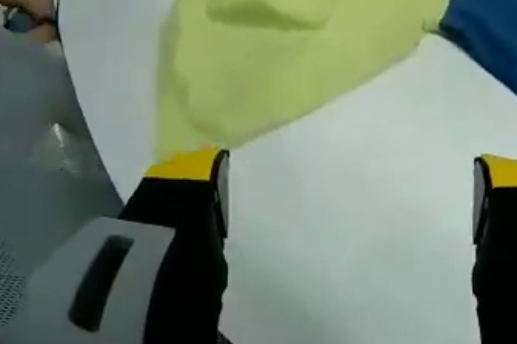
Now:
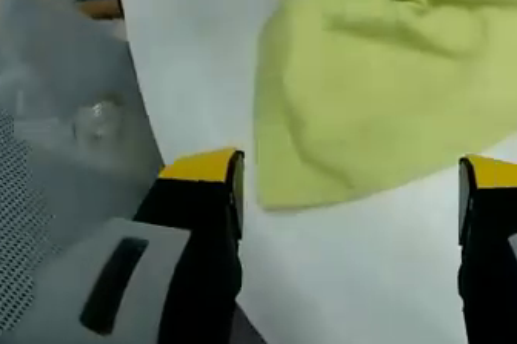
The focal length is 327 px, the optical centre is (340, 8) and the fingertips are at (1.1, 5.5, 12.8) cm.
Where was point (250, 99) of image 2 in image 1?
[153, 87]
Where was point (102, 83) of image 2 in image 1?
[47, 96]
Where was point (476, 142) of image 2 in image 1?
[325, 95]
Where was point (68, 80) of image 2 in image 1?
[22, 98]
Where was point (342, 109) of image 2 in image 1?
[216, 82]
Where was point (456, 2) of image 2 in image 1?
out of view
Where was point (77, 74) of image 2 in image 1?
[29, 91]
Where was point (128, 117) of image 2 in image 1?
[69, 120]
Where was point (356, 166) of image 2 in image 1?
[226, 125]
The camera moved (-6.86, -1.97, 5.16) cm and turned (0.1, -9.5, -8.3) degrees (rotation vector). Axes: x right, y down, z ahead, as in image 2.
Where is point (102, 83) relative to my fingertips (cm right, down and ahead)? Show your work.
In image 1: (47, 96)
Lens distortion: too large to triangulate
Depth by eye ~ 24.0 cm
Right of the camera ~ -22.3 cm
Down from the camera ~ 7.1 cm
Offset = (right, down, depth) - fingertips = (-22.3, 7.1, 24.0) - (1.1, 5.5, 12.8) = (-23.4, 1.6, 11.2) cm
Between the fingers? no
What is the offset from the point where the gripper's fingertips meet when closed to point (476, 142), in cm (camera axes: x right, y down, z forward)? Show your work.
In image 1: (325, 95)
Lens distortion: too large to triangulate
Depth by eye ~ 17.8 cm
Right of the camera ~ 8.4 cm
Down from the camera ~ 8.3 cm
Offset = (right, down, depth) - fingertips = (8.4, 8.3, 17.8) - (1.1, 5.5, 12.8) = (7.3, 2.8, 5.0) cm
Between the fingers? no
